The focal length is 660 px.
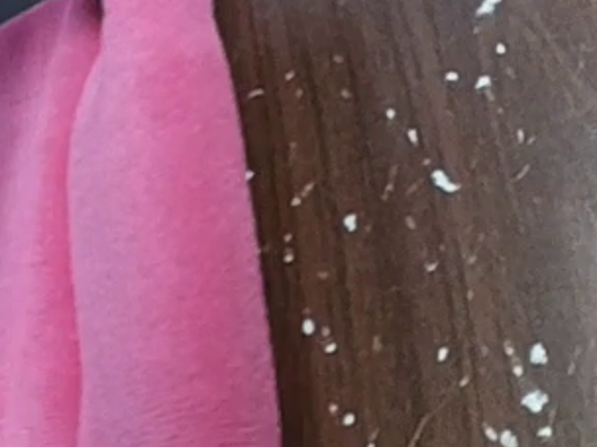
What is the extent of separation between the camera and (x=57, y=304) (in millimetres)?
141

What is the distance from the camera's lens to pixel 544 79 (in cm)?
13.5

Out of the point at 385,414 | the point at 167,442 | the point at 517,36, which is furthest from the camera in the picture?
the point at 517,36

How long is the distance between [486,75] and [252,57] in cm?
6.0

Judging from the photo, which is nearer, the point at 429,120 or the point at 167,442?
the point at 167,442

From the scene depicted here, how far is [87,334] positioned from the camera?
0.114m

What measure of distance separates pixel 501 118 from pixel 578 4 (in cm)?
3.5

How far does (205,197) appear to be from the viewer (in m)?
0.121

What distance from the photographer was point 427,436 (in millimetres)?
116

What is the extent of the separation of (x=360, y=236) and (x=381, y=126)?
2.6 cm

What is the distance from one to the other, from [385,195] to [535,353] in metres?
0.045

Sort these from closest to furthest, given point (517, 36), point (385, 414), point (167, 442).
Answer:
point (167, 442) < point (385, 414) < point (517, 36)

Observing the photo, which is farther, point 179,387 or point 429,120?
point 429,120

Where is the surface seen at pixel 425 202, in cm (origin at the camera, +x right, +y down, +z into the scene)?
(2.6, -0.4, 13.4)

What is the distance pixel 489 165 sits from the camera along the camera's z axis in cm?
13.2

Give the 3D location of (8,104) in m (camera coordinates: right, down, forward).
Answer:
(-0.084, -0.035, 0.178)

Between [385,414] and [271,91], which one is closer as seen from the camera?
[385,414]

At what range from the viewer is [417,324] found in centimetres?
12.5

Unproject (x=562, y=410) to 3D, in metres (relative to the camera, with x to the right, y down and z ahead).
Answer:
(0.048, 0.032, 0.109)

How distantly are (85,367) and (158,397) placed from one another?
20 mm

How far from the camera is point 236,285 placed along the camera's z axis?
11.7 cm

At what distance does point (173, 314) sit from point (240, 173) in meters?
0.037

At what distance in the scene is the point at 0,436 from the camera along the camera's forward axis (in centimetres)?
13.4
